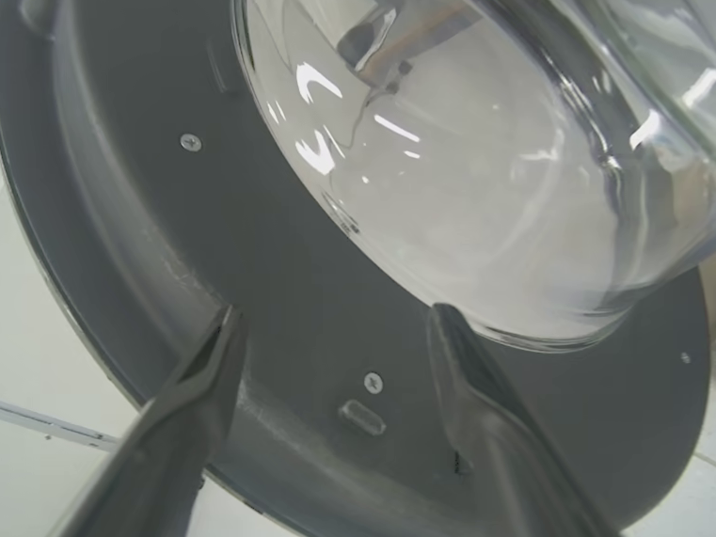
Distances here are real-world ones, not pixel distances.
Straight-line distance, pixel (295, 443) to pixel (288, 204)? Reply in plain English.
Straight-line distance, pixel (295, 443) to pixel (288, 204): 8.0 cm.

please estimate depth for pixel (210, 221)
Reply in plain English.
From the lens, pixel (210, 221) is about 14.6 cm away.

Would pixel (288, 204) be farther from the viewpoint than pixel (88, 174)? Reply YES or NO.
YES.

Tell me the distance between pixel (312, 505) and pixel (132, 180). Reply in plain English.
The actual distance between pixel (312, 505) and pixel (132, 180) is close to 11.1 cm.

Depth reading at pixel (111, 184)? Reply in plain English.
Looking through the camera, pixel (111, 184) is about 13.7 cm away.

From where this photo was taken, how far away is pixel (295, 443)? Reply in plain English.
The distance from the camera to pixel (295, 443) comes out to 13.8 cm.

More than 20 cm between the camera and pixel (132, 180)? Reply YES or NO.
NO.

How far into the scene is pixel (312, 505), counting from the camera? Reply in plain English.
The z-distance from the camera to pixel (312, 505) is 13.7 cm.

